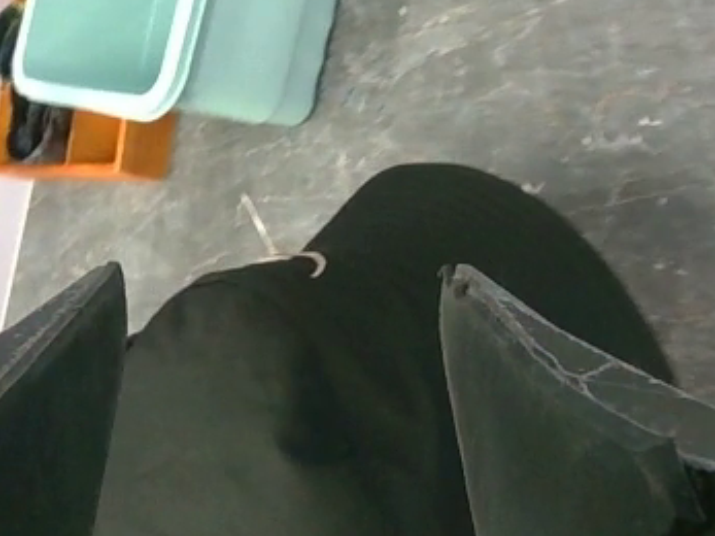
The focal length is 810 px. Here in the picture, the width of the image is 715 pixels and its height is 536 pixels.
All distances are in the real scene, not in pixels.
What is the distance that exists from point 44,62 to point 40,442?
0.559 metres

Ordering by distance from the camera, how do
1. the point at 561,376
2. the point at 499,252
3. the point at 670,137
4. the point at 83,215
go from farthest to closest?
the point at 83,215 → the point at 670,137 → the point at 499,252 → the point at 561,376

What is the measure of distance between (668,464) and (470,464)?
66 millimetres

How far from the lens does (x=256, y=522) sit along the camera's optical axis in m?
0.236

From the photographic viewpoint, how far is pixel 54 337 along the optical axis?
4.11 inches

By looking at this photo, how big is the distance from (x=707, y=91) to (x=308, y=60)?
262mm

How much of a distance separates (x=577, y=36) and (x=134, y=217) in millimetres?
422

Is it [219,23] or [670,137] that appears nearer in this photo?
[670,137]

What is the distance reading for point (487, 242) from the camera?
32.6cm

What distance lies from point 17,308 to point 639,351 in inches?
27.57

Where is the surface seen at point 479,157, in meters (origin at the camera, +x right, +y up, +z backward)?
(0.072, 0.066, -0.484)

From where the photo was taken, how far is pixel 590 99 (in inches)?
17.44

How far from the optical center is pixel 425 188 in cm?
35.8

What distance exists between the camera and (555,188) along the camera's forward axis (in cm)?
45.2

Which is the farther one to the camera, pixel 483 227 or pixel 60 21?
pixel 60 21

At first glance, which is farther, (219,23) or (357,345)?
(219,23)

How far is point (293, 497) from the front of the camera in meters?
0.232

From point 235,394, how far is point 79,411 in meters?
0.133

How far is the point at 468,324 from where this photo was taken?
129mm

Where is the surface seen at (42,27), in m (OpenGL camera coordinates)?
(-0.240, 0.183, -0.582)

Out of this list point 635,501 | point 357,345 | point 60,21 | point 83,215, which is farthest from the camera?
point 83,215

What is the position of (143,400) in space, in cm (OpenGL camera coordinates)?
(-7.1, -4.4, -26.6)

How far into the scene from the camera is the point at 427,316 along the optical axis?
28.5 centimetres
